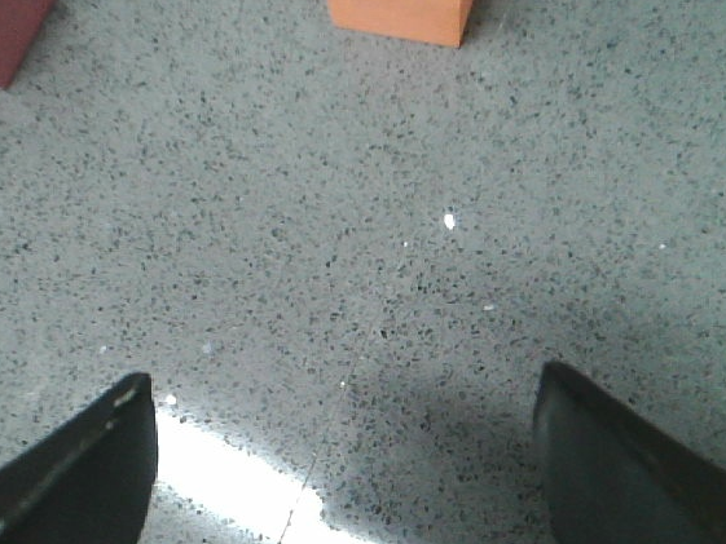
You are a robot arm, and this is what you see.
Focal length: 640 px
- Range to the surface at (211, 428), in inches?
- Approx. 10.3in
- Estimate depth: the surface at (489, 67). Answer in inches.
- Approx. 11.3in
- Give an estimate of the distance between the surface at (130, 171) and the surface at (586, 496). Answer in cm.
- Approx. 25.8cm
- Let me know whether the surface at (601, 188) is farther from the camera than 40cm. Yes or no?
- No
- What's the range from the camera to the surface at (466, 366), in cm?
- Approx. 25.7cm
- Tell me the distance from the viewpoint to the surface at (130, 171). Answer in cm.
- Approx. 29.7cm
